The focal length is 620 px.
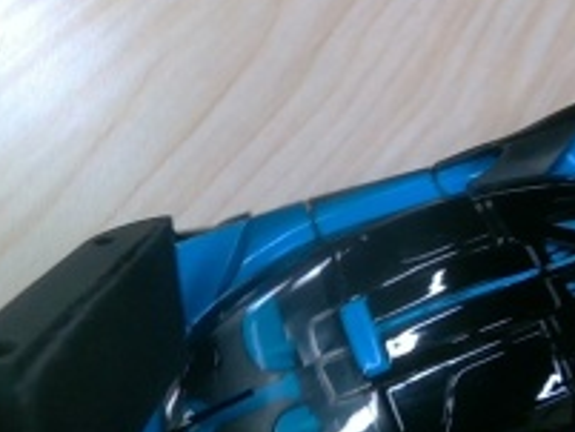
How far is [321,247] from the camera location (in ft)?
0.347

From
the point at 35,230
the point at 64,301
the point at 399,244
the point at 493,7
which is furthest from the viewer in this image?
the point at 493,7

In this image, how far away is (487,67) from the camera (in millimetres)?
156

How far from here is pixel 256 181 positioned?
5.74 inches

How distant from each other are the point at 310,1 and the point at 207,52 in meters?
0.033

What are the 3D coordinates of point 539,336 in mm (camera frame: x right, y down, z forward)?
(37, 18, 86)

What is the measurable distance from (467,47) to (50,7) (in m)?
0.115

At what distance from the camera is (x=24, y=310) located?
0.074 m

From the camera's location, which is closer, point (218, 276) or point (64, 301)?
point (64, 301)

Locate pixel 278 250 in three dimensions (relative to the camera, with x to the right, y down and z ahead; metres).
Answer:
(-0.001, 0.006, 0.110)

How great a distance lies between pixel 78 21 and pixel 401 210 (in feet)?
0.383

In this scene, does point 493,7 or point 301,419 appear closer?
point 301,419

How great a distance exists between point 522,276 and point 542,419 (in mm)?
21

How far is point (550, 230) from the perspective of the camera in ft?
0.313

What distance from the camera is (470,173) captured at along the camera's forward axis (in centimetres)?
11.1

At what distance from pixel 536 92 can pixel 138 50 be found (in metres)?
0.104

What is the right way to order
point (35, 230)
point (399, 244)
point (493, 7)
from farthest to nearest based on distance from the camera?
point (493, 7) > point (35, 230) > point (399, 244)

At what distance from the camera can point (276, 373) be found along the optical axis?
0.320 ft

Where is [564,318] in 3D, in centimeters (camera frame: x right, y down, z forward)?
(4.1, 1.5, 8.7)

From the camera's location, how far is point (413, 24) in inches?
6.57

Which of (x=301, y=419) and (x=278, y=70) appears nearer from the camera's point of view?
(x=301, y=419)

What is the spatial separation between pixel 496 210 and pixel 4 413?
0.238 ft

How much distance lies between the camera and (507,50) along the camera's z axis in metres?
0.159
